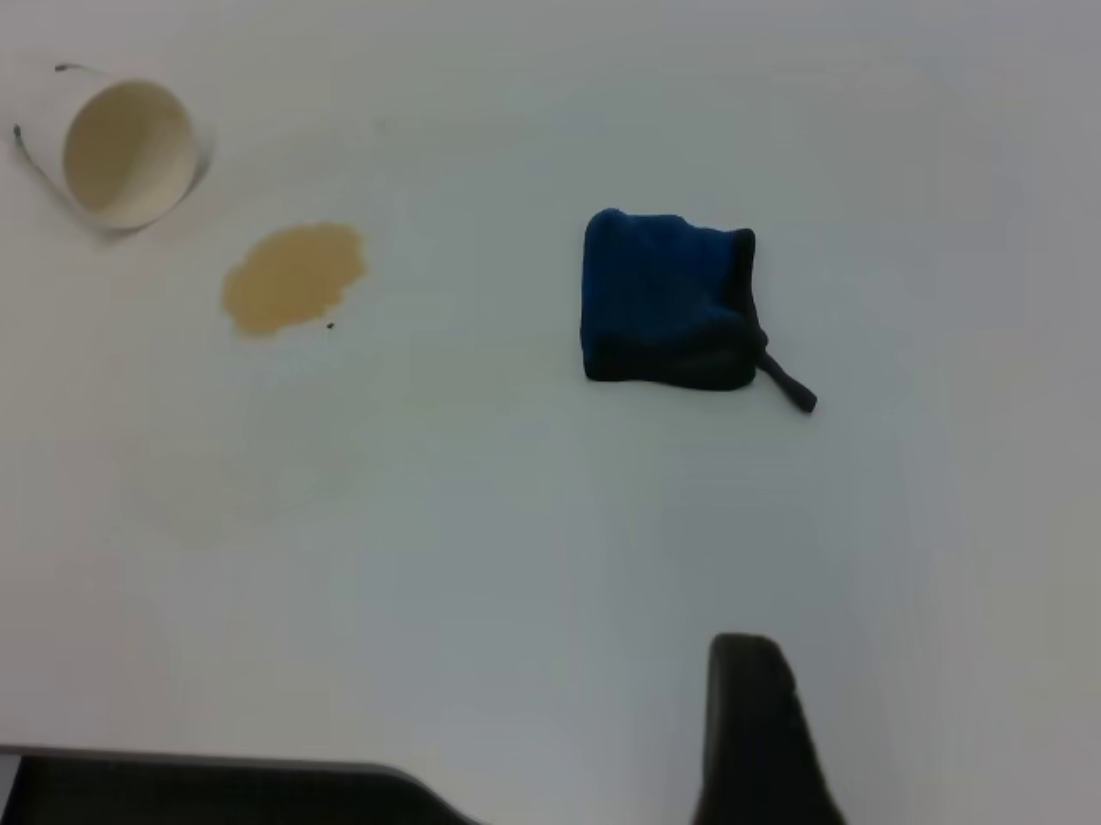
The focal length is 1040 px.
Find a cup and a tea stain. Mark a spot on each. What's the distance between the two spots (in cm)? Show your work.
Cup: pixel (112, 141), depth ≈ 63.9 cm
Tea stain: pixel (296, 274), depth ≈ 62.7 cm
Difference in the image plane ≈ 13.9 cm
Depth difference = 63.9 − 62.7 = 1.2 cm
Straight-line distance = √(difference in the image plane² + depth difference²) = √(13.9² + 1.2²) = 14.0 cm
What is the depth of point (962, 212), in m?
0.62
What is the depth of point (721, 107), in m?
0.68
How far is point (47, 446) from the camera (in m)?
0.57
